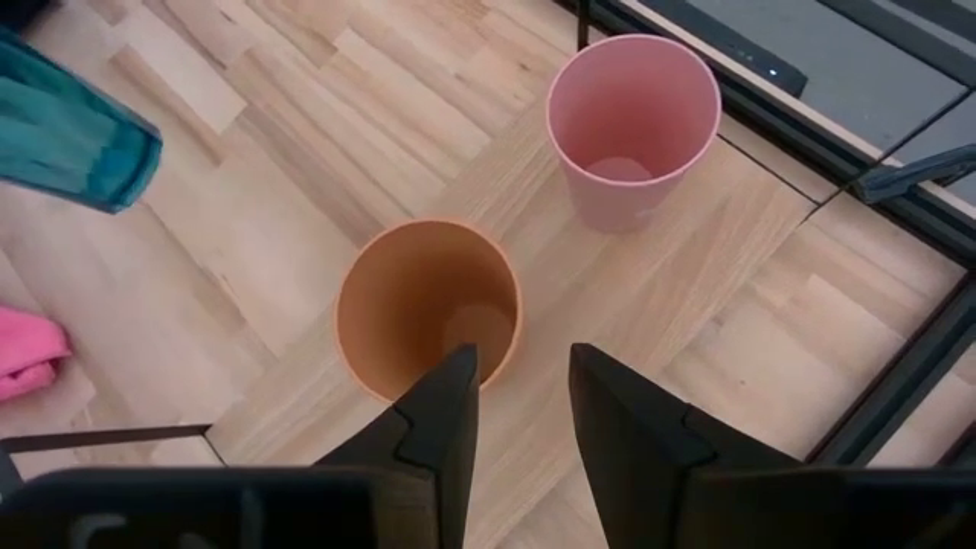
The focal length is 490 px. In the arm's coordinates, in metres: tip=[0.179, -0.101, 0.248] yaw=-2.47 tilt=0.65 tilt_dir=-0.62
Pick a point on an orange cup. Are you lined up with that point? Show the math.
Orange cup: at (429, 313)
Spot straight below the gripper: (573, 394)
Offset right in the image ≈ -0.084 m
Offset up in the image ≈ 0.047 m
Image right, in the arm's axes = (cos(yaw), sin(yaw)) = (cos(-2.47), sin(-2.47)) = (-0.783, -0.622)
Image up, in the arm's axes = (-sin(yaw), cos(yaw)) = (0.622, -0.783)
Move = offset right * image right + offset up * image up = -0.084 * (-0.783, -0.622) + 0.047 * (0.622, -0.783) = (0.095, 0.015) m
Goal = tip + move = (0.179, -0.101) + (0.095, 0.015) = (0.274, -0.086) m
Length of the move = sqrt(0.095^2 + 0.015^2) = 0.096 m
Lined up (within 0.02 m)? 0.096 >= 0.02, so no
